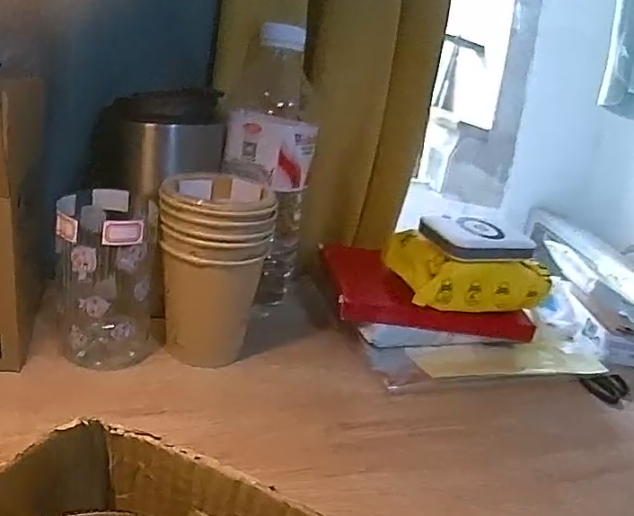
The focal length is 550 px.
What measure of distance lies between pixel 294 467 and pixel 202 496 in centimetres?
10.9

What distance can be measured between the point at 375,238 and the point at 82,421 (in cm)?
37.1

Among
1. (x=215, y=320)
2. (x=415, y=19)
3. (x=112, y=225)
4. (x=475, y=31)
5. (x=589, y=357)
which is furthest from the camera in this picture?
(x=475, y=31)

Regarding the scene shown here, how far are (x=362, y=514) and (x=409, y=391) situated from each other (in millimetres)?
129

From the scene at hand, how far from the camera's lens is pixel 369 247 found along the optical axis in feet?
1.72

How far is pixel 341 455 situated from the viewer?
308mm

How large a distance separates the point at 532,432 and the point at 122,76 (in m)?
0.39

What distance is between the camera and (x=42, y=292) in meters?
0.39

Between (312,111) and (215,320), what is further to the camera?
(312,111)

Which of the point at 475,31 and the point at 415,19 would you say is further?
the point at 475,31

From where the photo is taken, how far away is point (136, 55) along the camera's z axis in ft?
1.21

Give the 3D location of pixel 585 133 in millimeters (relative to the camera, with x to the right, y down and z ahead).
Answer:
(1265, -627, 2324)

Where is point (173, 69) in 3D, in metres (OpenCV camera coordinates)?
(-0.097, -0.144, 0.391)

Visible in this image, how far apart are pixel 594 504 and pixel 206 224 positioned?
30.6cm

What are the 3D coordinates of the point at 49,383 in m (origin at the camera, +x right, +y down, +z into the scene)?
(-0.164, 0.075, 0.307)

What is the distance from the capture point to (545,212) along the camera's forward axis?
2434 millimetres

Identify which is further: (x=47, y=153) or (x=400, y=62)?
(x=400, y=62)

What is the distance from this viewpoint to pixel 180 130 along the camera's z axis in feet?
1.18

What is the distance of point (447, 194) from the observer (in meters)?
2.31

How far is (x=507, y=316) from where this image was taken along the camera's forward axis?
17.99 inches

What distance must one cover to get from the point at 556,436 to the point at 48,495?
0.35 meters

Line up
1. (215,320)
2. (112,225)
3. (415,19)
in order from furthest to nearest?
(415,19) > (215,320) > (112,225)

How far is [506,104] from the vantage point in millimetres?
2211
